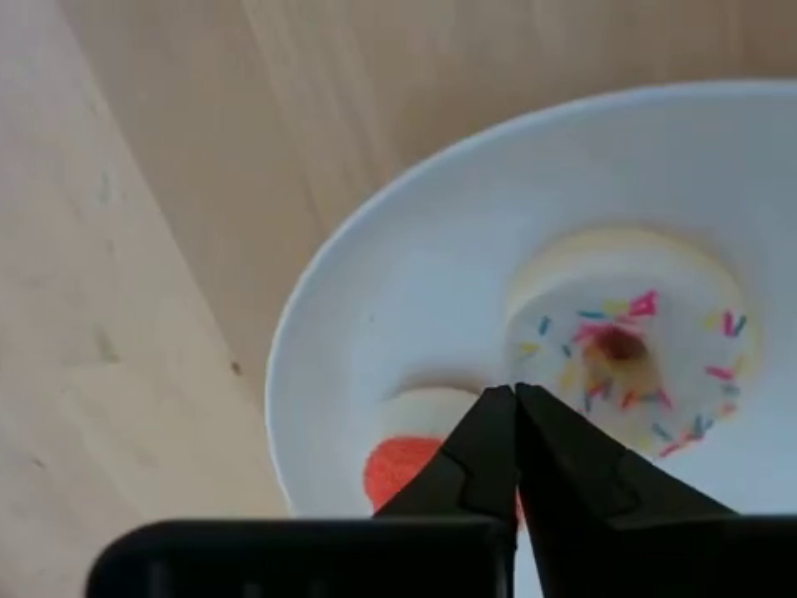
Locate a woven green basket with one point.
Woven green basket not visible
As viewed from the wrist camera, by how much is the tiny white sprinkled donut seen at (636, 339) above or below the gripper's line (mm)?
7 mm up
